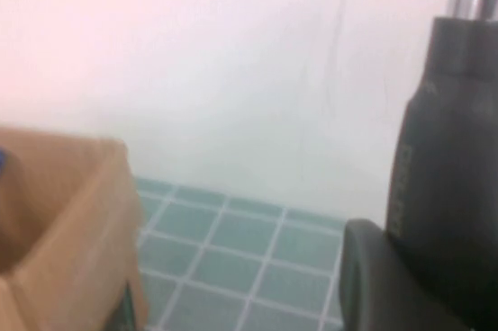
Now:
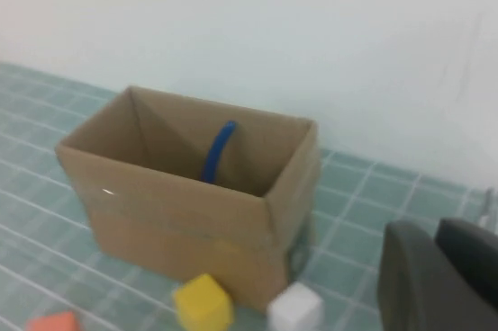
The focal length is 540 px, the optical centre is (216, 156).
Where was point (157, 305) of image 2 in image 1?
out of view
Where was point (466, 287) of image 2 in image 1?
on the gripper
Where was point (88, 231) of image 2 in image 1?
out of view
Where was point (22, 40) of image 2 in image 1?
out of view
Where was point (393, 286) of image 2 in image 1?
on the gripper
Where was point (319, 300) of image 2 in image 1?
out of view
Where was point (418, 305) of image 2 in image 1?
on the gripper
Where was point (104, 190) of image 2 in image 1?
out of view
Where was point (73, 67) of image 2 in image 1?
out of view
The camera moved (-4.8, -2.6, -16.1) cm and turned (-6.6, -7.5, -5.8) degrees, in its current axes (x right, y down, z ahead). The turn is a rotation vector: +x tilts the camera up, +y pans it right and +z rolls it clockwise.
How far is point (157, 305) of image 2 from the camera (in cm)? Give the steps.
Match in image 1: out of view, so can't triangulate
Depth ~ 53.5 cm
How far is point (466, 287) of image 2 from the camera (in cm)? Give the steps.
Match in image 1: it moves with the camera, so can't triangulate
Depth ~ 8.6 cm
